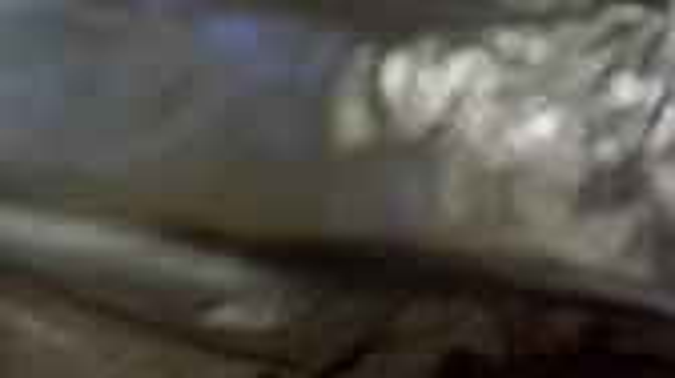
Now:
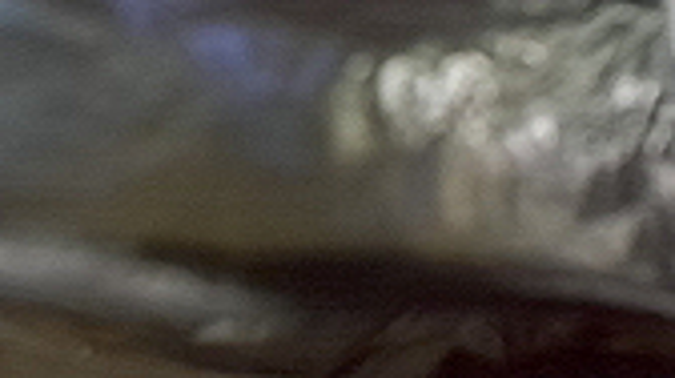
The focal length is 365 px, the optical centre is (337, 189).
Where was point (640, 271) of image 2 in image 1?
[640, 271]
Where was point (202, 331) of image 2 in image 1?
[206, 317]
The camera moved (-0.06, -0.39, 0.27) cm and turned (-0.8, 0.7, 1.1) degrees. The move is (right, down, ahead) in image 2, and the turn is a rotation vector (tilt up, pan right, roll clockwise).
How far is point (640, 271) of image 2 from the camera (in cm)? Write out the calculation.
In image 1: (640, 271)
Lens distortion: small
Corrected for the turn = (640, 271) rotated by (0.8, -0.7, -1.1) degrees = (633, 259)
Shift in y = 259 - 271 = -12 px
Pixels from centre = 259 - 189 = 70 px
Depth = (focal length · move down - pixels from centre · move ahead) / shift = (365 · (-0.39) - 70 · 0.27) / (-12) = (-142.35 - 18.9) / (-12) = -161.25 / (-12) = 13.4 cm
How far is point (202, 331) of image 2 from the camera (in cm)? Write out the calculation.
In image 1: (206, 317)
Lens distortion: small
Corrected for the turn = (206, 317) rotated by (0.8, -0.7, -1.1) degrees = (204, 314)
Shift in y = 314 - 331 = -17 px
Pixels from centre = 314 - 189 = 125 px
Depth = (focal length · move down - pixels from centre · move ahead) / shift = (365 · (-0.39) - 125 · 0.27) / (-17) = (-142.35 - 33.75) / (-17) = -176.1 / (-17) = 10.4 cm
